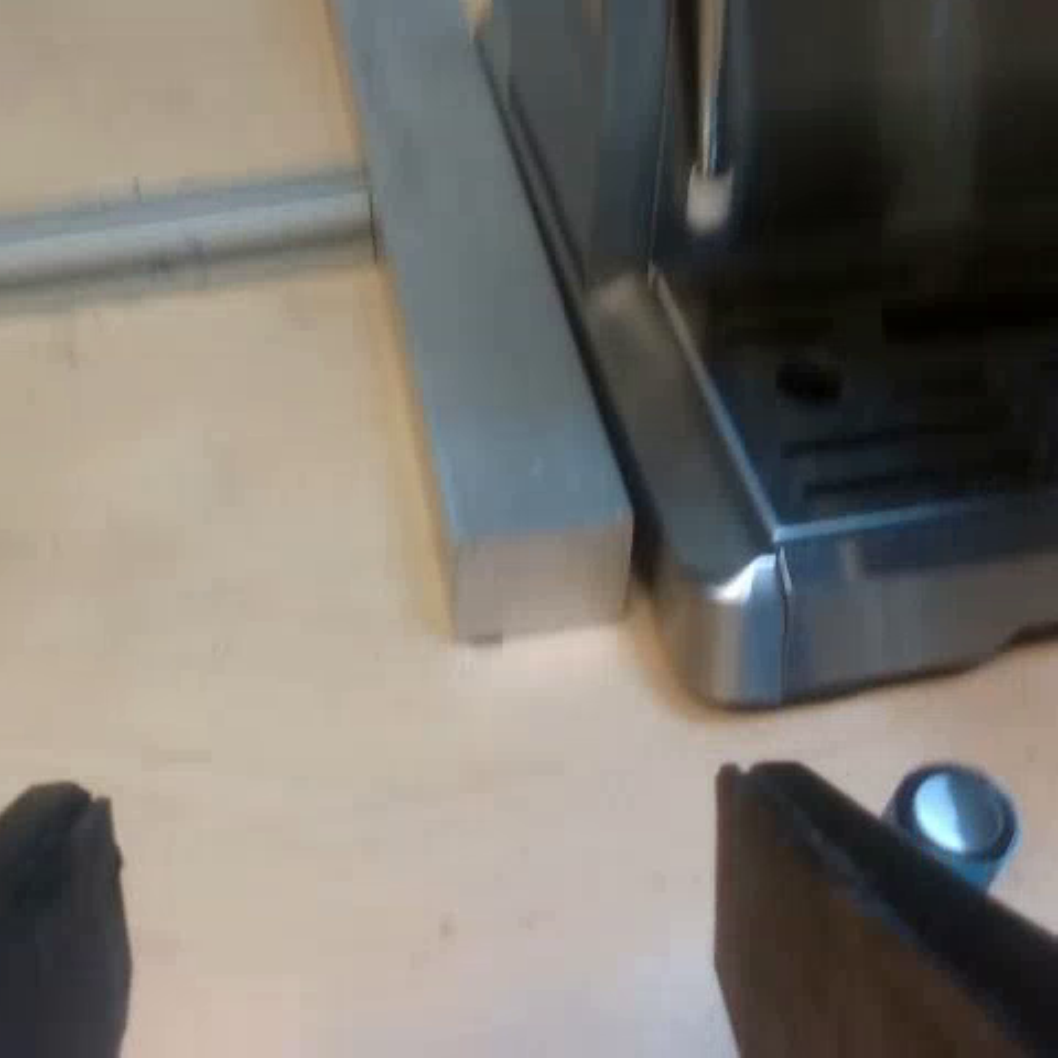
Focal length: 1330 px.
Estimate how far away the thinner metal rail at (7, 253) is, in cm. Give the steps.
Real span: about 3.1 cm
Edge pixels: (2, 216), (13, 297)
Span in the image = sqrt((13 - 2)^2 + (297 - 216)^2) = 82 px
Depth = focal length * real span / span in the image = 1330 * 3.1 / 82 = 50.3 cm
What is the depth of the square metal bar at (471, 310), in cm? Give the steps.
Real span: about 5.1 cm
Edge pixels: (400, 324), (558, 294)
Span in the image = sqrt((558 - 400)^2 + (324 - 294)^2) = 161 px
Depth = focal length * real span / span in the image = 1330 * 5.1 / 161 = 42.1 cm
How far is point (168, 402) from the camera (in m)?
0.48
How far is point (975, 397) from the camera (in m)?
0.37
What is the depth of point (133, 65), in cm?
60.1
